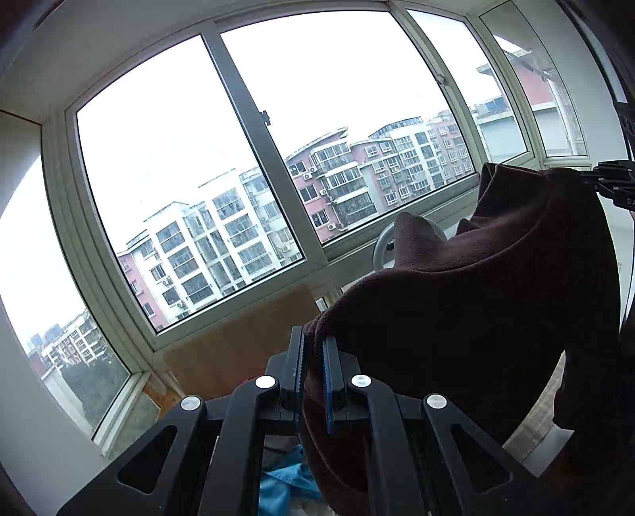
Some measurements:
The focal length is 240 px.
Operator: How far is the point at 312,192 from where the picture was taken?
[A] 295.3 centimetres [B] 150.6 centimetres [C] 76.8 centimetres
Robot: C
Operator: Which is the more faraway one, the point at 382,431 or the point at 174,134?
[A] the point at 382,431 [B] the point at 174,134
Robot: B
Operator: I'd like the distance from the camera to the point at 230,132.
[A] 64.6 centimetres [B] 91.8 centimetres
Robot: A
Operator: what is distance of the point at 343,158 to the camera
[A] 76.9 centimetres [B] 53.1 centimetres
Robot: A
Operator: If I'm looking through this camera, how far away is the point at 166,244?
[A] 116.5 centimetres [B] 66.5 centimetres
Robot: B
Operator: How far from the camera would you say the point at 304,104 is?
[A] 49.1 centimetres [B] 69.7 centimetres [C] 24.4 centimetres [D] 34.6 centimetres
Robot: B
